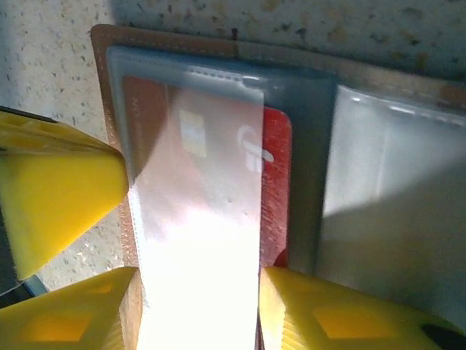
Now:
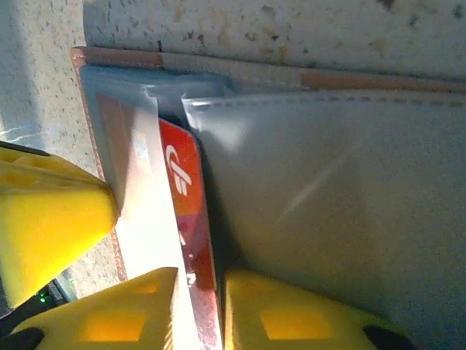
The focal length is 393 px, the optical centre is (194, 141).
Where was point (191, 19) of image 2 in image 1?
[291, 10]
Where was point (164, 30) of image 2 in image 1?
[245, 18]
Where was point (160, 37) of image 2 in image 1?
[237, 25]
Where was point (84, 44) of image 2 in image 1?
[111, 21]
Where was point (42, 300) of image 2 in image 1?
out of view
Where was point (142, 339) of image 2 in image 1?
on the gripper
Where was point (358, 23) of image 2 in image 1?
out of view
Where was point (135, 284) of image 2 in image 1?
on the gripper
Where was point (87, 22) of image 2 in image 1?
out of view
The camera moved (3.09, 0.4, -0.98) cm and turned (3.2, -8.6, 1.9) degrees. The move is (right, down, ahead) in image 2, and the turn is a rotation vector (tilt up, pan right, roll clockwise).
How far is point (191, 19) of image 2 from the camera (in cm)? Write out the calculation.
In image 1: (291, 10)
Lens distortion: small
Without the rotation = (291, 10) rotated by (-3.2, 8.6, -1.9) degrees = (350, 24)
Shift in x = 350 − 191 = 159 px
Pixels from centre = 350 − 194 = 156 px
Depth = (focal length × move right − pixels from centre × move ahead) / shift = (393 × 3.09 − 156 × (-0.98)) / 159 = (1214.37 − (-152.88)) / 159 = 1367.25 / 159 = 8.6 cm
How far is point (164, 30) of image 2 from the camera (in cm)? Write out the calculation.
In image 1: (245, 18)
Lens distortion: small
Without the rotation = (245, 18) rotated by (-3.2, 8.6, -1.9) degrees = (301, 36)
Shift in x = 301 − 164 = 137 px
Pixels from centre = 301 − 194 = 107 px
Depth = (focal length × move right − pixels from centre × move ahead) / shift = (393 × 3.09 − 107 × (-0.98)) / 137 = (1214.37 − (-104.86)) / 137 = 1319.23 / 137 = 9.6 cm
